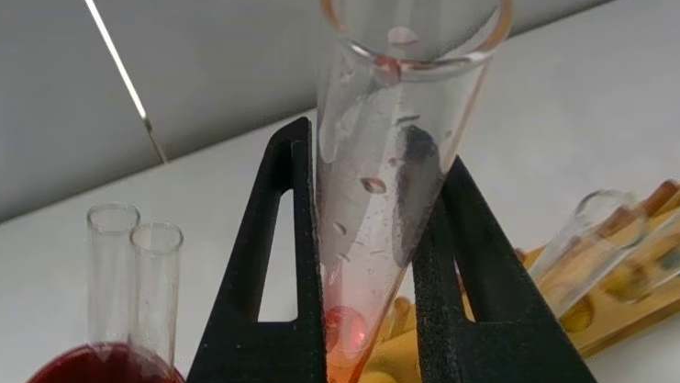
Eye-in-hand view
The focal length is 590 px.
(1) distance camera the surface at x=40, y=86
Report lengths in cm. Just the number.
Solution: 30.8
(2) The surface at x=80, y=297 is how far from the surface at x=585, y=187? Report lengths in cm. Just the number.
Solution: 31.8
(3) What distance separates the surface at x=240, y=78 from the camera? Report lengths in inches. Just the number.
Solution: 14.5
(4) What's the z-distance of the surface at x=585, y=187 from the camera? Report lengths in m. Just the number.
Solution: 0.380
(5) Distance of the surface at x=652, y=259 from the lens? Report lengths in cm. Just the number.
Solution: 26.4
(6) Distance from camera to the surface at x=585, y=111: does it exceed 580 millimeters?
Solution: no
